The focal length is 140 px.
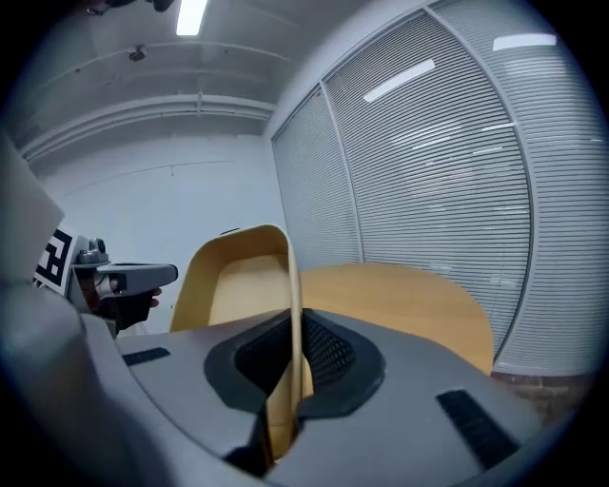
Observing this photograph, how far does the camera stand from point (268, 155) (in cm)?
193.8

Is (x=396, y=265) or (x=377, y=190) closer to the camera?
(x=396, y=265)

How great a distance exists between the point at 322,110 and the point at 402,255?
54.79 inches

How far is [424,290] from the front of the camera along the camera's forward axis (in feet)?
1.507

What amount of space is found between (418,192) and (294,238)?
58.01 inches

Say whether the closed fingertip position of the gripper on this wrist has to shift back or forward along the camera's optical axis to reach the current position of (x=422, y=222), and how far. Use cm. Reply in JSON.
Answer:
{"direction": "forward", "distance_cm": 59.2}

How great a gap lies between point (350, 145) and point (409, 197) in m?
0.586

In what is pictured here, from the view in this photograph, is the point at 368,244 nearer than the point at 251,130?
Yes

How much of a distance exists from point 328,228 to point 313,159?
0.699 metres

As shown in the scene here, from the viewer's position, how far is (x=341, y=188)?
112.5cm

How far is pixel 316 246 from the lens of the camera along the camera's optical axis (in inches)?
61.53

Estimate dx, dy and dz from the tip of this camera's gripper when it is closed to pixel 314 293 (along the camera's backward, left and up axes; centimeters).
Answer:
(-56.4, -5.3, -19.9)

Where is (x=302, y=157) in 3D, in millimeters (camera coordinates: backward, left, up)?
(-1419, 32, 906)

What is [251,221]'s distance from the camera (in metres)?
1.883

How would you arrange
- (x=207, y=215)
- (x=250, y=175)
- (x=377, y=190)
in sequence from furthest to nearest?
(x=250, y=175)
(x=207, y=215)
(x=377, y=190)

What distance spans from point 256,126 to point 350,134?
188.9 cm

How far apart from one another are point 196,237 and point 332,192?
1.668 m

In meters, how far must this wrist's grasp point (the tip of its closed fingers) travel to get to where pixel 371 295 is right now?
0.550

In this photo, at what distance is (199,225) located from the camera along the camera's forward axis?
5.113 ft

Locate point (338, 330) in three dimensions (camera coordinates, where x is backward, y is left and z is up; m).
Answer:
(-0.062, -0.016, -0.043)

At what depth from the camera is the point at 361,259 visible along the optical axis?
1.101 metres

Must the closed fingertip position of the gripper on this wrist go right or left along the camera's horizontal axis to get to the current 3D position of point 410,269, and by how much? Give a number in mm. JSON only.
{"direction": "right", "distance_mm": 587}

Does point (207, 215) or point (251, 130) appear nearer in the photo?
point (207, 215)

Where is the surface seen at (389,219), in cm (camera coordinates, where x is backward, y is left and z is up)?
(-86.6, -56.0, 14.7)

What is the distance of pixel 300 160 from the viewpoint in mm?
1453

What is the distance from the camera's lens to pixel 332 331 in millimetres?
62

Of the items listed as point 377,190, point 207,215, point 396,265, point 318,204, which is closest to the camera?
point 396,265
